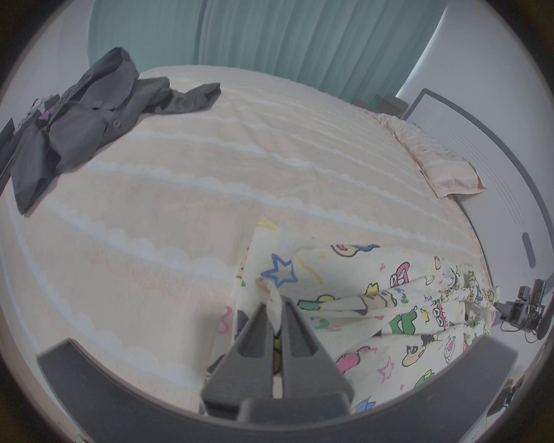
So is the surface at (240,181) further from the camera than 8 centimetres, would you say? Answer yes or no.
yes

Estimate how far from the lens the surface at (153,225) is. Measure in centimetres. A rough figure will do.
approx. 10 centimetres

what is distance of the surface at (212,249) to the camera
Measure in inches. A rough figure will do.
approx. 4 inches

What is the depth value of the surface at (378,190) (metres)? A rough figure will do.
approx. 0.22 metres

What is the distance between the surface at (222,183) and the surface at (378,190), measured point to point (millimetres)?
approx. 246 millimetres

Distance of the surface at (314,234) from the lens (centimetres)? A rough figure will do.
approx. 14 centimetres

